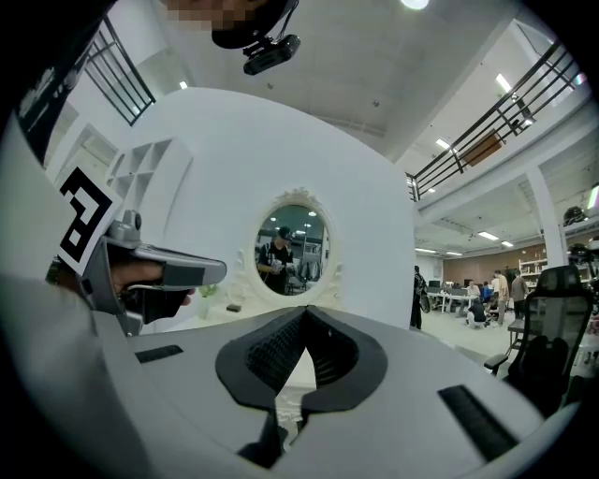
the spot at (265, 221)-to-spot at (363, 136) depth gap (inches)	126.1
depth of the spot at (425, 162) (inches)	145.7
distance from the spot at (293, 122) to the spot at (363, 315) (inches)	62.6
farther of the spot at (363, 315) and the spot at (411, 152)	spot at (411, 152)
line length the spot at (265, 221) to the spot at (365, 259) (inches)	25.9
